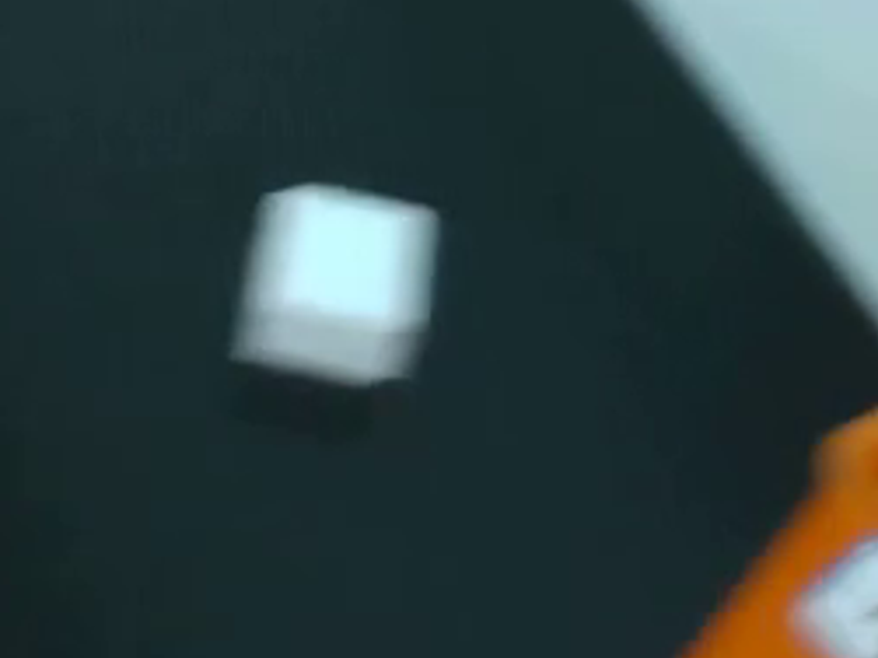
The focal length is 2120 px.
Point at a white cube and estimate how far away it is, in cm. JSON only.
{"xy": [341, 260], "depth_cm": 50.2}
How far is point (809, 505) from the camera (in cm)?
52.2
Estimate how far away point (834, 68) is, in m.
0.600
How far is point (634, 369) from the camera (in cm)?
52.4
